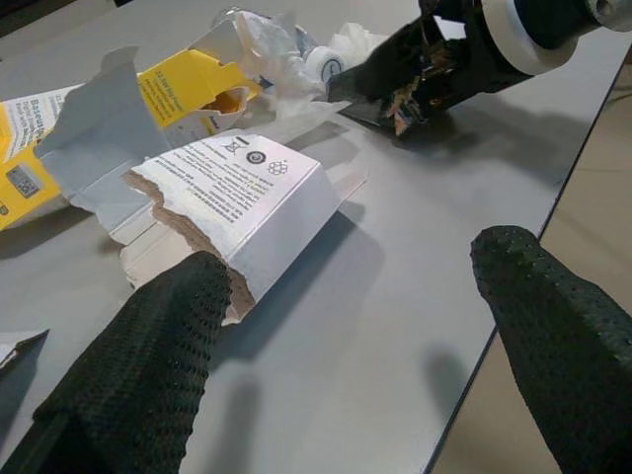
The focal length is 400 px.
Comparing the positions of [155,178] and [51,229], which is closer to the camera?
[155,178]

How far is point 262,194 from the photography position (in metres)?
0.180

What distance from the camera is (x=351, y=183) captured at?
9.89 inches

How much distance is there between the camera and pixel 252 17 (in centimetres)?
26.2

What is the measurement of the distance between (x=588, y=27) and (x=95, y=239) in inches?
11.43

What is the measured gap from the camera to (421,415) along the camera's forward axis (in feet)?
0.515

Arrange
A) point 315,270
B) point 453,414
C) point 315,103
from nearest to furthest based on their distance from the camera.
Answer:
point 453,414, point 315,270, point 315,103

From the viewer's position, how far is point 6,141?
28.5cm

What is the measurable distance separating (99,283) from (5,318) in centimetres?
5.2

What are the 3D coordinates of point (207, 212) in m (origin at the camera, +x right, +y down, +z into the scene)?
(-0.047, -0.011, 0.168)

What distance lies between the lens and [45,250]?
254 millimetres

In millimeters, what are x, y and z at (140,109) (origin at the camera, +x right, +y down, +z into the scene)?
(-100, -73, 224)

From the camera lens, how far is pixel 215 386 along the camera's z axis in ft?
0.582

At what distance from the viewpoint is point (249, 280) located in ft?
0.536

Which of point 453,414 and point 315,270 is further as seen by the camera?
point 315,270

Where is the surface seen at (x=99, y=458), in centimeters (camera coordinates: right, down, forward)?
(-3.0, 3.0, 5.5)

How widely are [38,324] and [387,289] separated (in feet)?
0.614

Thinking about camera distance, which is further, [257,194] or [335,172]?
[335,172]

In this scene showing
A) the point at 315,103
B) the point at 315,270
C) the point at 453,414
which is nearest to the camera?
the point at 453,414

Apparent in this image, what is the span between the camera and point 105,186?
0.221 metres

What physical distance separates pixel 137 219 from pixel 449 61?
19.2cm

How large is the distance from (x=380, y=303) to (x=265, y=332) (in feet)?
0.186
